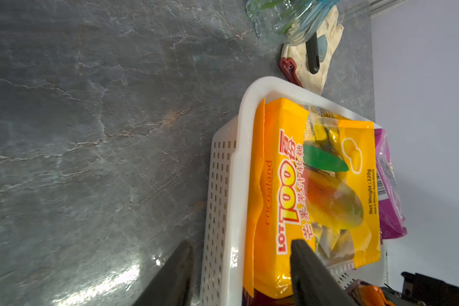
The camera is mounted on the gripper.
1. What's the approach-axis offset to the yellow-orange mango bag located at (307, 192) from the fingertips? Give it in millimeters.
About 58 millimeters
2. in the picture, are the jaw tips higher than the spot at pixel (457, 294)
Yes
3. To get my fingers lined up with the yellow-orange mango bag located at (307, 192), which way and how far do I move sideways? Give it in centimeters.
Right 5.3 centimeters
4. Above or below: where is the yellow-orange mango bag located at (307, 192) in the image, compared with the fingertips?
Above
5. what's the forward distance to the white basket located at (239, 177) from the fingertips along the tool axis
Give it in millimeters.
About 49 millimeters
